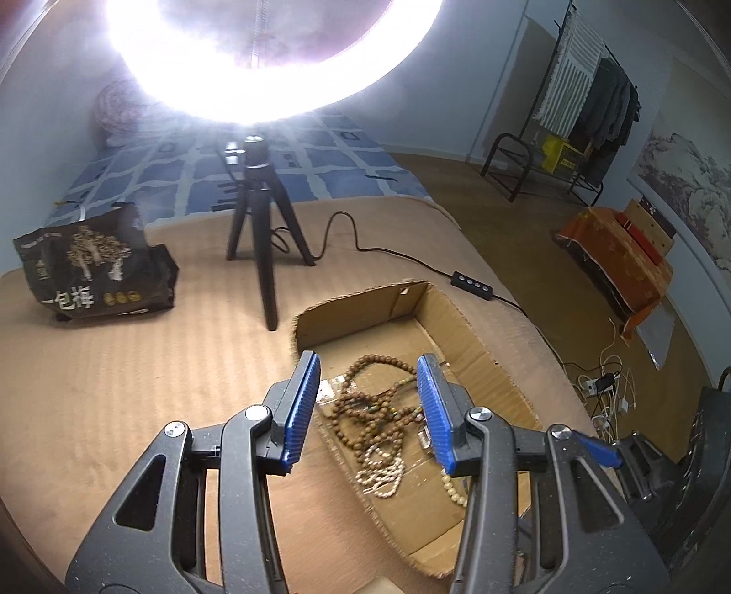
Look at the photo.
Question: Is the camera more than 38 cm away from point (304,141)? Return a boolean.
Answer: true

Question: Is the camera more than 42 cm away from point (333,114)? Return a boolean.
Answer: true

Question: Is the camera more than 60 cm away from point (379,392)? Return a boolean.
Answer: false

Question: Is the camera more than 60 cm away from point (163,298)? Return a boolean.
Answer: false

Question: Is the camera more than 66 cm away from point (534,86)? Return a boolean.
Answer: true

